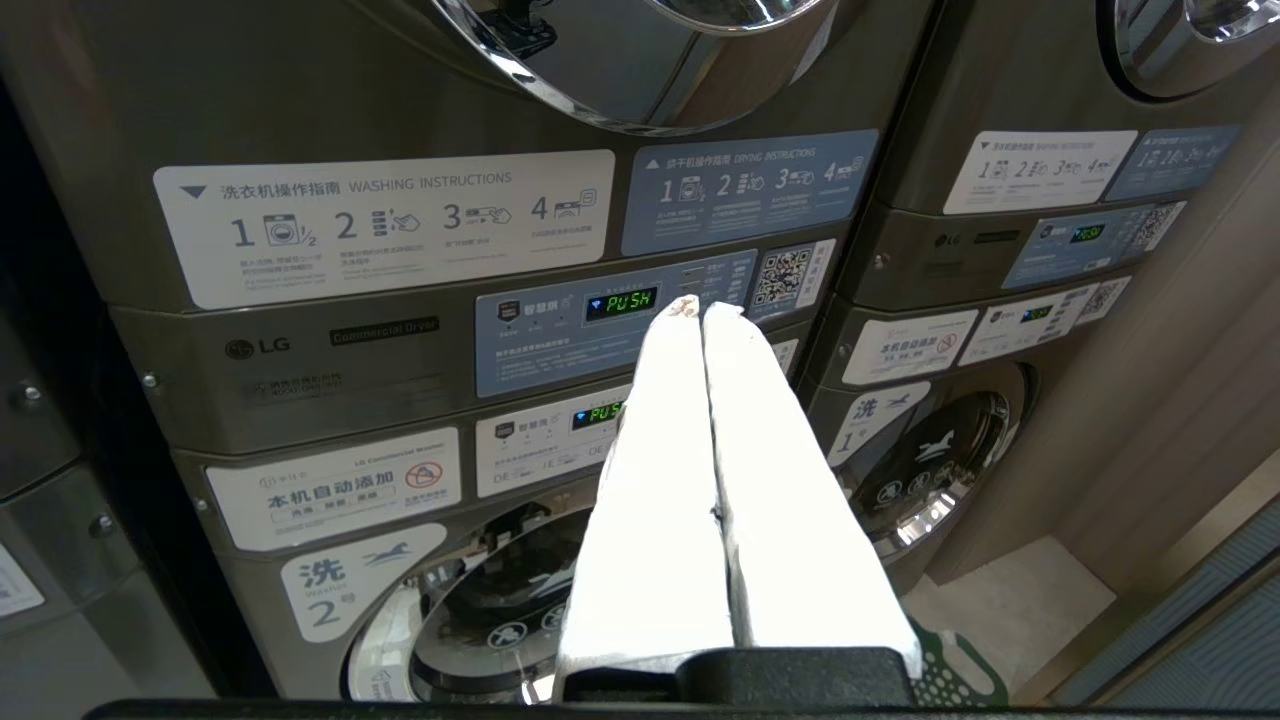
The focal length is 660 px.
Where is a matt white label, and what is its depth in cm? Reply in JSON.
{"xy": [322, 228], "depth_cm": 41.4}
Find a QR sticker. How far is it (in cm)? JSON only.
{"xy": [784, 268], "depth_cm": 67.7}
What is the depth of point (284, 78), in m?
0.355
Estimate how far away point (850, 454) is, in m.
0.992
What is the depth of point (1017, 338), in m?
0.985
